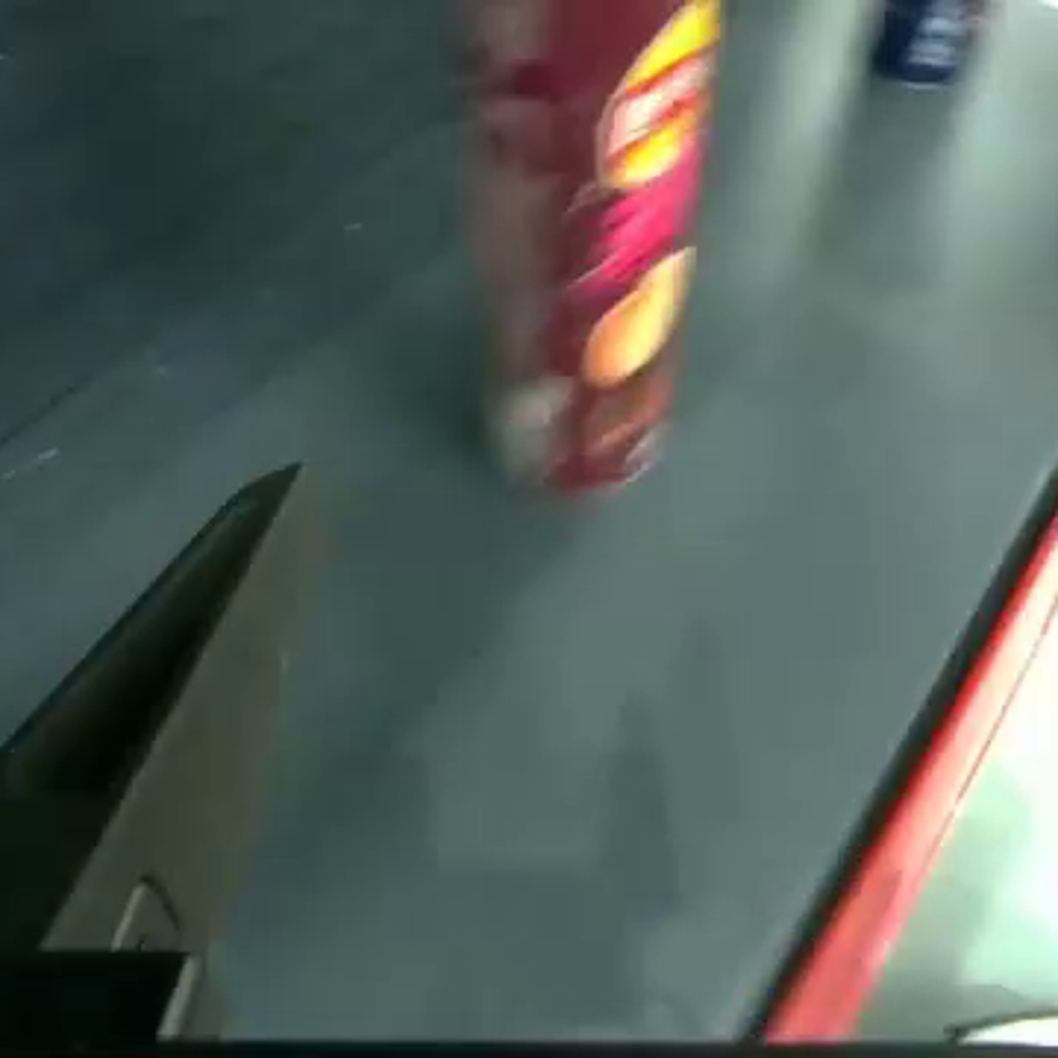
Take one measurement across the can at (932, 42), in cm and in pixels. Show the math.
Physical span ≈ 5.1 cm
Edges: (877, 42), (974, 42)
Apparent span = 974 − 877 = 97 px
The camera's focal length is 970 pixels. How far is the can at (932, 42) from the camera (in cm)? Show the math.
Distance from the camera = focal length × physical span / apparent span = 970 × 5.1 / 97 = 51.0 cm
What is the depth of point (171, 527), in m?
0.362
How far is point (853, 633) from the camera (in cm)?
33.9
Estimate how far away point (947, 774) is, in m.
0.321
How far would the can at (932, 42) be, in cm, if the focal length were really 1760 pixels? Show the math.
Distance from the camera = focal length × physical span / apparent span = 1760 × 5.1 / 97 = 92.5 cm
